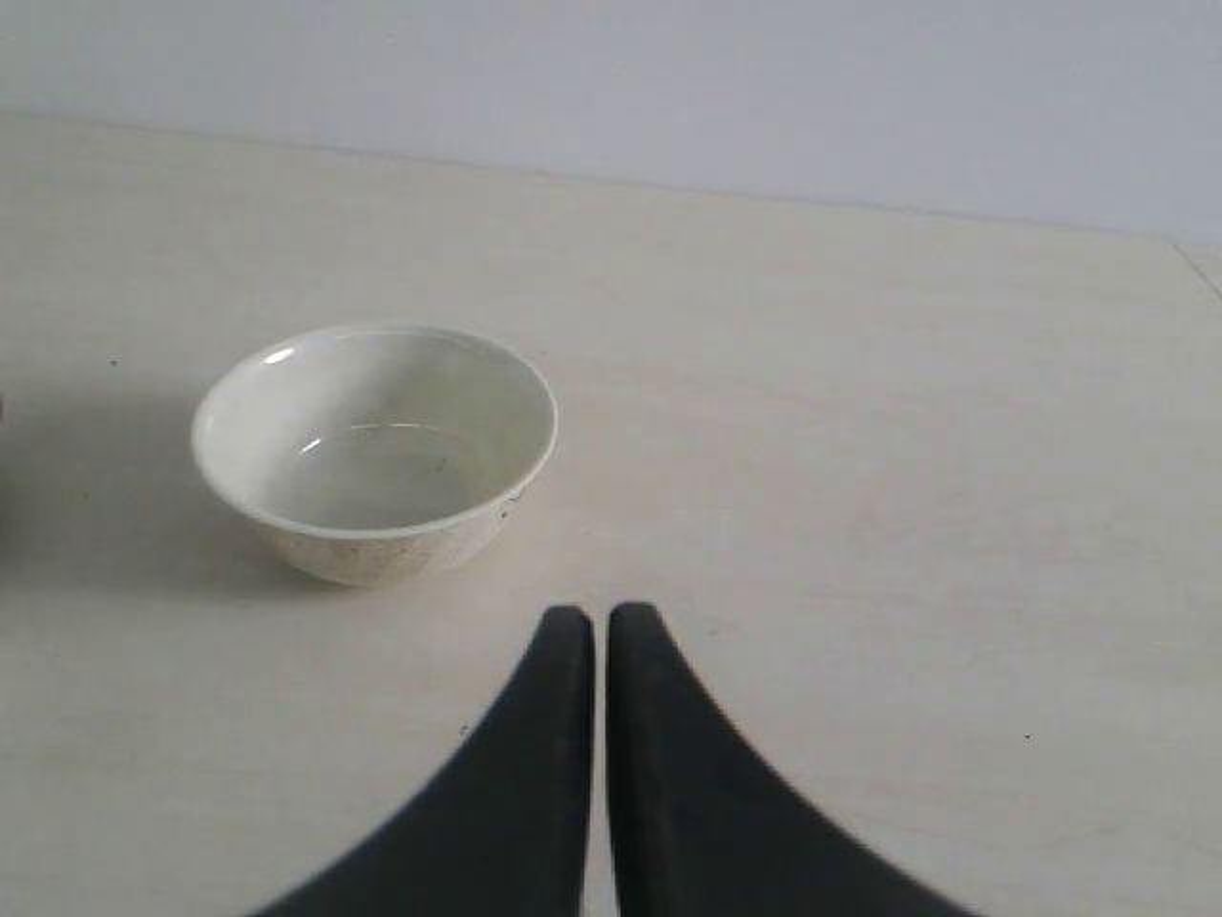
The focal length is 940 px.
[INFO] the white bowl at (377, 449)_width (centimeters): 12
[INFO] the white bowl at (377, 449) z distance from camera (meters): 0.40
